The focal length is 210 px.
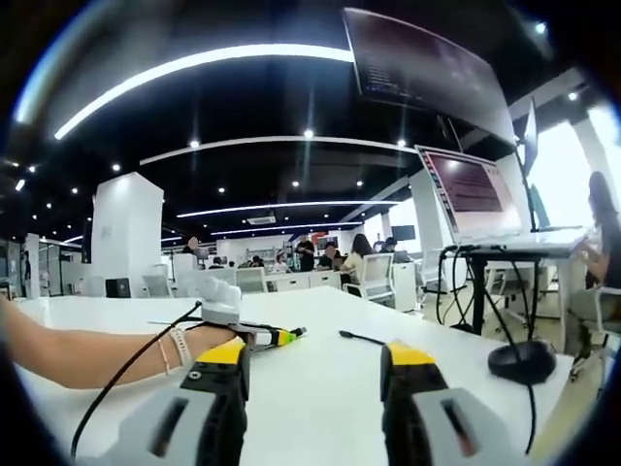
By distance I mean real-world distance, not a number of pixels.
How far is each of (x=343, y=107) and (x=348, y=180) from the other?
98.01 inches

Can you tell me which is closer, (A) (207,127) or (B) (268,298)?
(B) (268,298)

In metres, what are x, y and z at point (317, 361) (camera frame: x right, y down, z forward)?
(0.007, 0.174, 0.279)

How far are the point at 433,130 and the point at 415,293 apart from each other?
282.5 cm

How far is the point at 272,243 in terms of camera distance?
218.55 inches

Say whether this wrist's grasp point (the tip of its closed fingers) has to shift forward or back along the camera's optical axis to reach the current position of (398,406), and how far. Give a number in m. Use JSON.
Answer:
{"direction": "back", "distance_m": 0.069}

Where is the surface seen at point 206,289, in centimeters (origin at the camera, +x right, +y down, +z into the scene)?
(-16.2, 6.3, 27.6)

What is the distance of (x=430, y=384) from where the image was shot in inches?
2.42

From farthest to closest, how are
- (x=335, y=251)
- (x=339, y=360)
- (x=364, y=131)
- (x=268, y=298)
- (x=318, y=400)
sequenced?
(x=335, y=251) > (x=364, y=131) > (x=268, y=298) > (x=339, y=360) > (x=318, y=400)

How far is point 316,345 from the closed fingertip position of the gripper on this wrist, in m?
0.249

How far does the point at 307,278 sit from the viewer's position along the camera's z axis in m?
2.545

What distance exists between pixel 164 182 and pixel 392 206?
6054 mm

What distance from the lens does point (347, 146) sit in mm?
3369

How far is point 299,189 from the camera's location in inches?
201.37

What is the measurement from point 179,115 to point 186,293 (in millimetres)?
2435

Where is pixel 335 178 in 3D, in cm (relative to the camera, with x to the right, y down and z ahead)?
(52.5, -165.3, 461.9)

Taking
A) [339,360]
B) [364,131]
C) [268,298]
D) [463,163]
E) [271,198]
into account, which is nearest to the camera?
[339,360]

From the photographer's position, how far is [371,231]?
5.745 m

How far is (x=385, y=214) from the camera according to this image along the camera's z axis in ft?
18.953

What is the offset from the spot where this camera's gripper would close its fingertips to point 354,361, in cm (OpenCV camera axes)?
(5.0, 11.1, 13.5)

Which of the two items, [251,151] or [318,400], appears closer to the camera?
[318,400]

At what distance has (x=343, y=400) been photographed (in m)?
0.173

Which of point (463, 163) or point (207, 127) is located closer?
point (463, 163)

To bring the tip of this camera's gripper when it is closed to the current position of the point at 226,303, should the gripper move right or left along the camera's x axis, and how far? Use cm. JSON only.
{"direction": "left", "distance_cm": 14.5}

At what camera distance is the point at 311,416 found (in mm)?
149

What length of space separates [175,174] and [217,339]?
4357 mm

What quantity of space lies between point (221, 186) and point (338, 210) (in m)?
3.140
